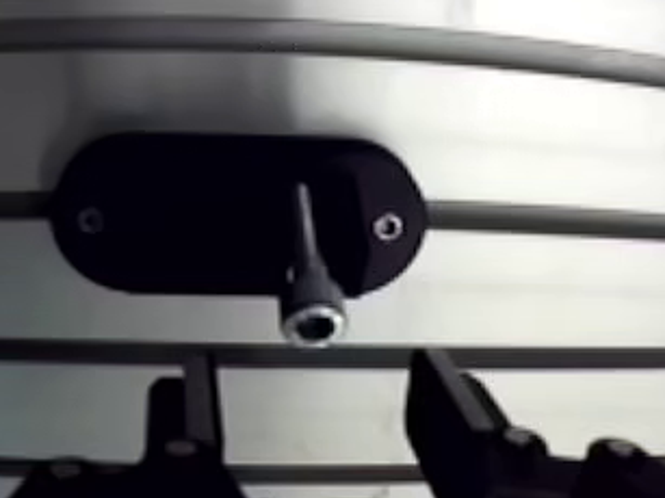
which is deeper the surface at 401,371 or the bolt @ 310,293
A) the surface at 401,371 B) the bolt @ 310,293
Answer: A
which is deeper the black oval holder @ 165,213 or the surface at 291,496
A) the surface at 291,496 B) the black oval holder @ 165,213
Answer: A
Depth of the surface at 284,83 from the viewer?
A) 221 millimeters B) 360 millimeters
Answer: A
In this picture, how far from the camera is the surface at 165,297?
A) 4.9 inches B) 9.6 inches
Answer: B
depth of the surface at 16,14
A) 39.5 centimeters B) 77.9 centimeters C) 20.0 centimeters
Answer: C
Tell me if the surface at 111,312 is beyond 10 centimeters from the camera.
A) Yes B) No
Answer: A
